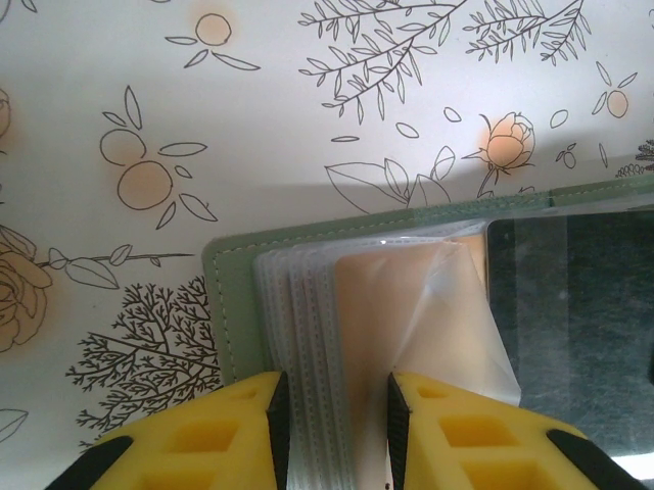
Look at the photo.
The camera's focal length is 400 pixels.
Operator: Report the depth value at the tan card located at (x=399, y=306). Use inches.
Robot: approximately 3.7 inches
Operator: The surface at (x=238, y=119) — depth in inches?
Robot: approximately 4.0 inches
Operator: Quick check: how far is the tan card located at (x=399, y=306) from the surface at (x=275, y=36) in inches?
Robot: approximately 3.0 inches
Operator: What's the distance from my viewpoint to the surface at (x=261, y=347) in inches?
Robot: approximately 3.9 inches
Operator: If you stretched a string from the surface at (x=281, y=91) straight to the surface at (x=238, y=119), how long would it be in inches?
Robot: approximately 0.5 inches
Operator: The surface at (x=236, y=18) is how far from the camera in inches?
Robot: approximately 3.9 inches
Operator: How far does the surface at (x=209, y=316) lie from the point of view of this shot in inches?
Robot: approximately 4.0 inches
